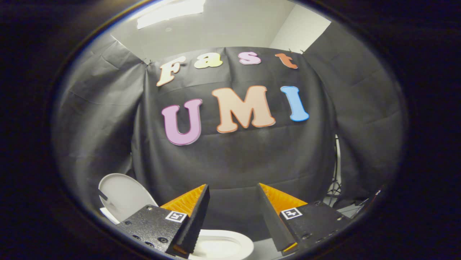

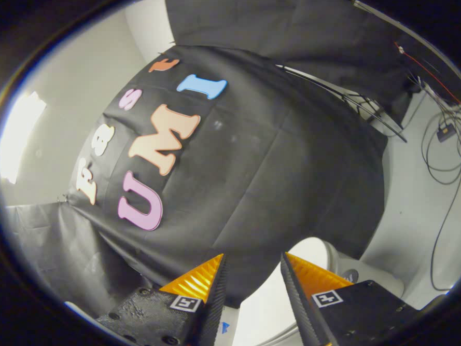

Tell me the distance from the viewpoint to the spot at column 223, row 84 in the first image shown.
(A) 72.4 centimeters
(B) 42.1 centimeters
A
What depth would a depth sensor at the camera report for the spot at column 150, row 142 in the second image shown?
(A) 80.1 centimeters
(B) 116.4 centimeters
A
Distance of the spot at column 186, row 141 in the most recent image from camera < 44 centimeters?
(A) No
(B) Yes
A
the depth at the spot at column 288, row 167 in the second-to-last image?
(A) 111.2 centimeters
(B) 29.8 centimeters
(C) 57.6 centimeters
C
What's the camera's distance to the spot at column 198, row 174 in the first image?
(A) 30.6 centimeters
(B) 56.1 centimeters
B
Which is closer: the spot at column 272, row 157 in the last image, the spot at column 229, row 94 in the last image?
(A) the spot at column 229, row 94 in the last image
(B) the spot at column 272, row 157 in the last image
B
